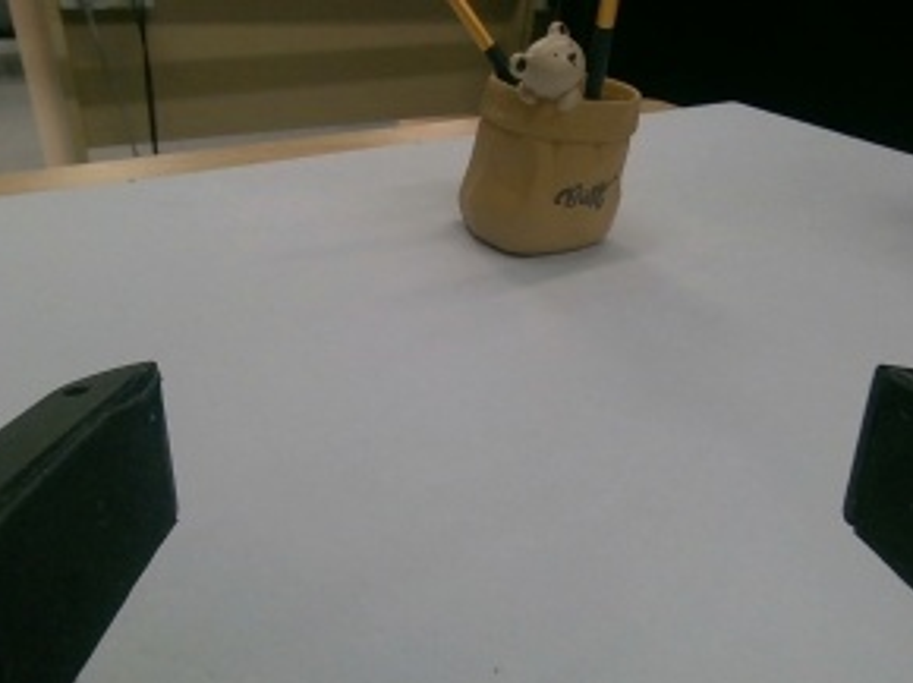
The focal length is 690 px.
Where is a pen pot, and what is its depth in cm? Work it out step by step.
Position in the image: (543, 187)
Edges: (473, 147), (617, 179)
Apparent size = √((617 − 473)² + (179 − 147)²) = 148 px
True size ≈ 7.4 cm
Distance from the camera = focal length × true size / apparent size = 690 × 7.4 / 148 = 34.5 cm
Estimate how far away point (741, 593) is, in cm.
18.7
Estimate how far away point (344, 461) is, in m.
0.216
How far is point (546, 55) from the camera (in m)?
0.294
